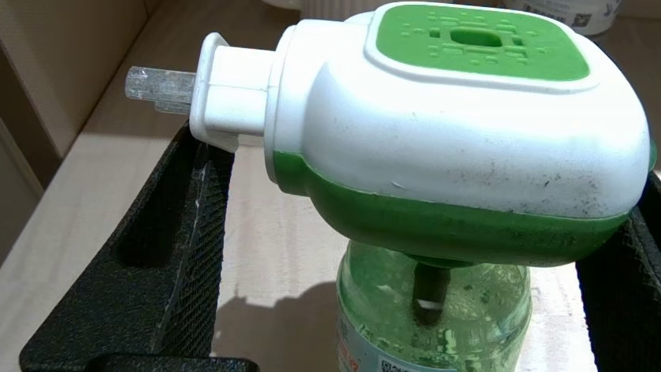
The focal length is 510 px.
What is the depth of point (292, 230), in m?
0.222
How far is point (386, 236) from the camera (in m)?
0.070
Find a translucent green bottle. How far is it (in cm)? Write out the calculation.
Location: (433, 320)
Opposite edges: (338, 319), (520, 347)
Apparent size = sqrt((520 - 338)**2 + (347 - 319)**2) = 184 px
Physical size ~ 3.7 cm
Depth = focal length * physical size / apparent size = 510 * 3.7 / 184 = 10.3 cm
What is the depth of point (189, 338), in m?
0.069
